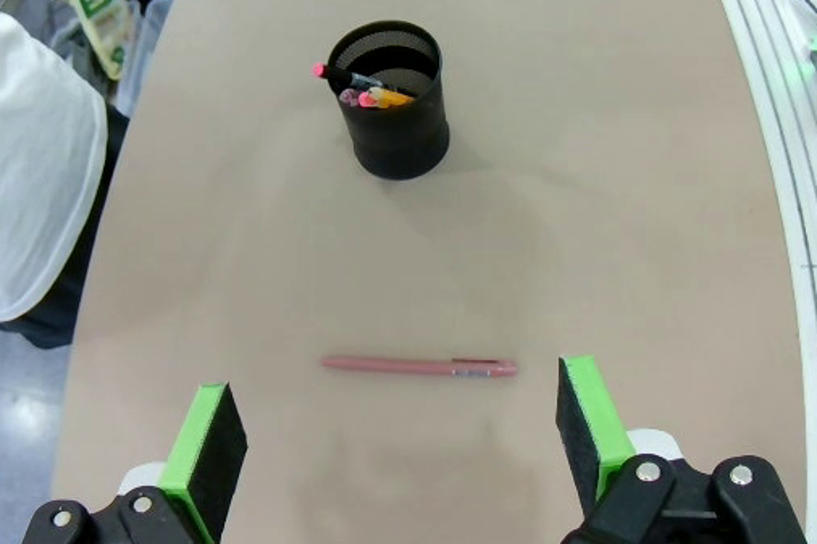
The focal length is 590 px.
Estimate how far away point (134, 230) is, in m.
0.498
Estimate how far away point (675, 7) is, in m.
0.513
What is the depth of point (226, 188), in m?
0.500
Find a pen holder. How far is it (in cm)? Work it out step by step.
Position in the image: (399, 142)
Edge pixels: (375, 22), (413, 176)
Apparent span = sqrt((413 - 375)^2 + (176 - 22)^2) = 159 px
True span: about 12.5 cm
Depth = focal length * true span / apparent span = 590 * 12.5 / 159 = 46.4 cm
